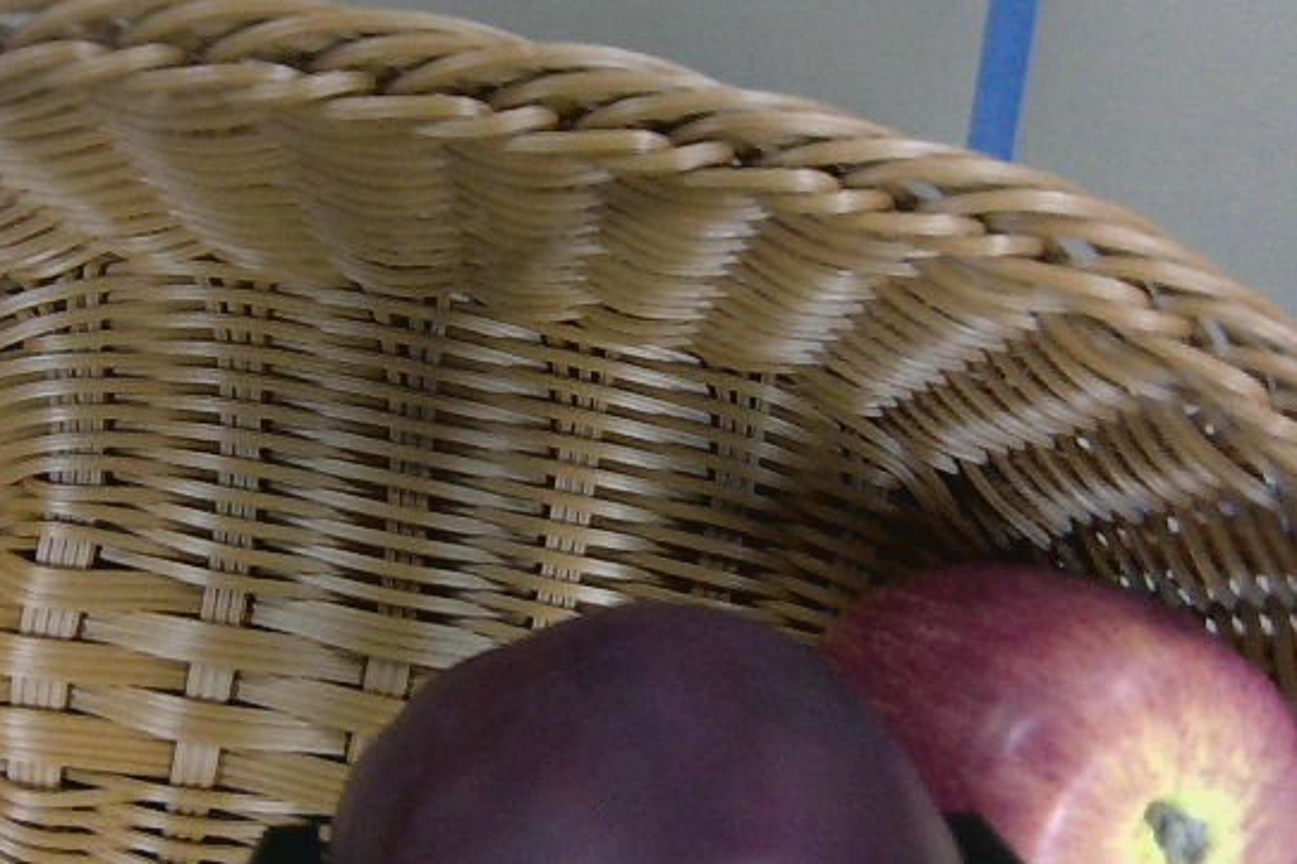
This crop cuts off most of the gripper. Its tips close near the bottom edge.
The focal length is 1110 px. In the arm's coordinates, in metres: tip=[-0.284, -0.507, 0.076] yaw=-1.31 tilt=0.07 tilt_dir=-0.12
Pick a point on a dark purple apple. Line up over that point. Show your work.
Dark purple apple: pixel (649, 826)
Spot straight below the gripper: (587, 723)
Error right in the image ≈ -0.001 m
Error up in the image ≈ 0.022 m, after correcting for the viewing angle (in raw pixels, the point is below the landing spot)
Image right, in the arm's axes = (cos(yaw), sin(yaw)) = (cos(-1.31), sin(-1.31)) = (0.258, -0.966)
Image up, in the arm's axes = (-sin(yaw), cos(yaw)) = (0.966, 0.258)
Move = error right * image right + error up * image up = -0.001 * (0.258, -0.966) + 0.022 * (0.966, 0.258) = (0.021, 0.007) m
Goal = tip + move = (-0.284, -0.507) + (0.021, 0.007) = (-0.263, -0.500) m
Length of the move = sqrt(0.021^2 + 0.007^2) = 0.022 m
Lined up before moving (within 0.02 m)? 0.022 >= 0.02, so no
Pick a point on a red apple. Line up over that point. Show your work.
Red apple: pixel (1106, 743)
Spot straight below the gripper: (587, 723)
Error right in the image ≈ 0.068 m
Error up in the image ≈ 0.016 m
Image right, in the arm's axes = (cos(yaw), sin(yaw)) = (cos(-1.31), sin(-1.31)) = (0.258, -0.966)
Image up, in the arm's axes = (-sin(yaw), cos(yaw)) = (0.966, 0.258)
Move = error right * image right + error up * image up = 0.068 * (0.258, -0.966) + 0.016 * (0.966, 0.258) = (0.033, -0.062) m
Goal = tip + move = (-0.284, -0.507) + (0.033, -0.062) = (-0.251, -0.569) m
Length of the move = sqrt(0.033^2 + (-0.062)^2) = 0.070 m
Lined up before moving (within 0.02 m)? 0.070 >= 0.02, so no
